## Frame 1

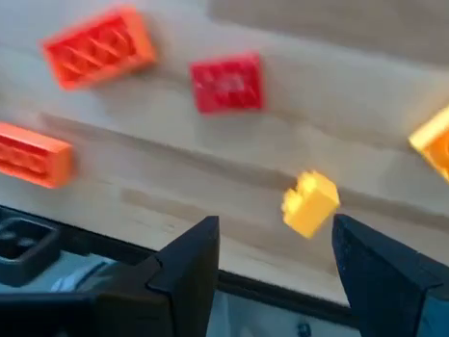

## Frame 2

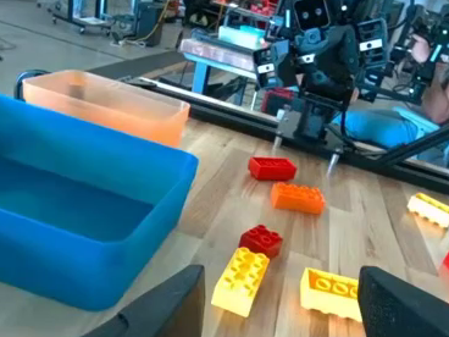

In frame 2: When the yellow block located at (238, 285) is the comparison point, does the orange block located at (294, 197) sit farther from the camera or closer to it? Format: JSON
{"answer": "farther"}

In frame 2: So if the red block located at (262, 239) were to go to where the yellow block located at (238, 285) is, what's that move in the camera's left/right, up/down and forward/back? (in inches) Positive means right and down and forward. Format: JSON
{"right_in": -0.8, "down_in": 1.3, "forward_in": -2.8}

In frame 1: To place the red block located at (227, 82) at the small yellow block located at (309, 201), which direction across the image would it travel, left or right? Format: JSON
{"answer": "right"}

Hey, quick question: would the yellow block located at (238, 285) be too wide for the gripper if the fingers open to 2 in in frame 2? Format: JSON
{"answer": false}

